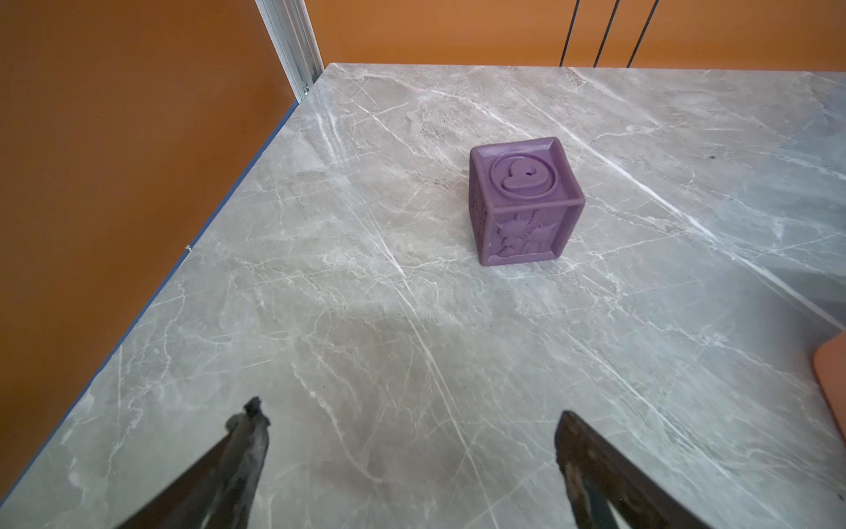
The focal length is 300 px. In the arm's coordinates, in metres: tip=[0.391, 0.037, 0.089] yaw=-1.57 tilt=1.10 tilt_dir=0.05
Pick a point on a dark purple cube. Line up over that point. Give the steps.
Dark purple cube: pixel (527, 197)
Spot straight below the gripper: (427, 451)
Error right in the image ≈ 0.064 m
Error up in the image ≈ 0.112 m
Image right, in the arm's axes = (cos(yaw), sin(yaw)) = (cos(-1.57), sin(-1.57)) = (0.001, -1.000)
Image up, in the arm's axes = (-sin(yaw), cos(yaw)) = (1.000, 0.001)
Move = error right * image right + error up * image up = 0.064 * (0.001, -1.000) + 0.112 * (1.000, 0.001) = (0.112, -0.064) m
Target = tip + move = (0.391, 0.037) + (0.112, -0.064) = (0.503, -0.027) m
Distance to move = sqrt(0.112^2 + (-0.064)^2) = 0.129 m
Lined up to begin with (within 0.02 m)? 0.129 >= 0.02, so no
